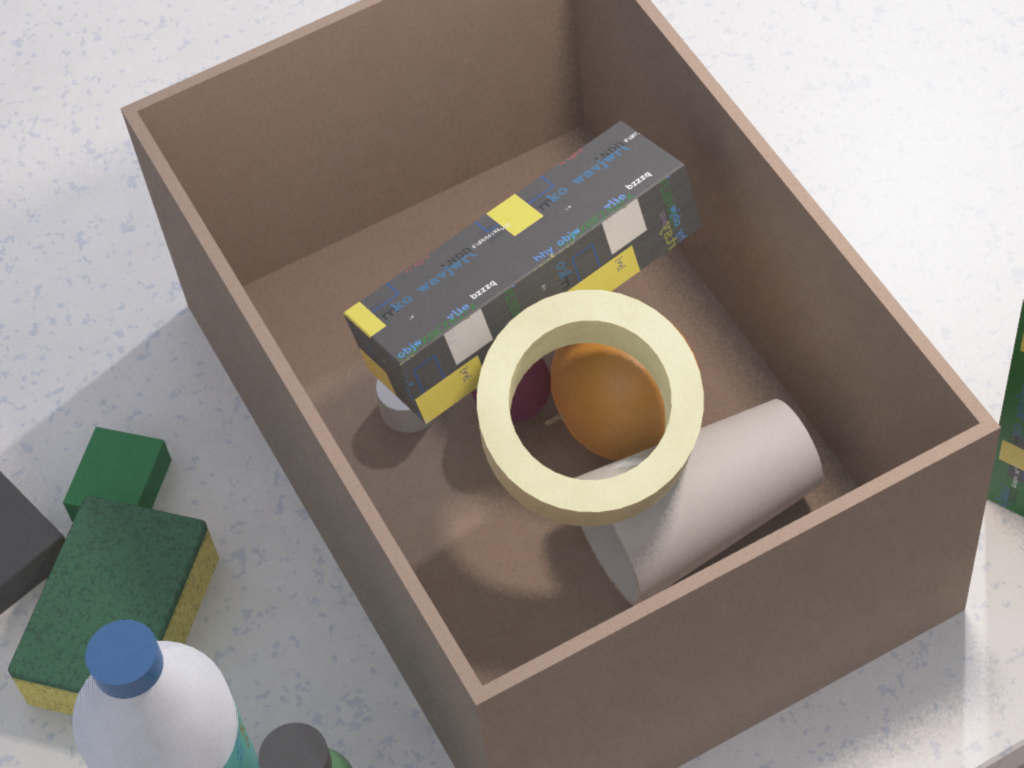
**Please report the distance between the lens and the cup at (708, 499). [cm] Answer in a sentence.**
The photo places the cup at (708, 499) at a depth of 108.1 cm.

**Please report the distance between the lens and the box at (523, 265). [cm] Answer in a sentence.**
The photo places the box at (523, 265) at a depth of 105.5 cm.

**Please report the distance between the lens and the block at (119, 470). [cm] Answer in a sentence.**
The photo places the block at (119, 470) at a depth of 116.9 cm.

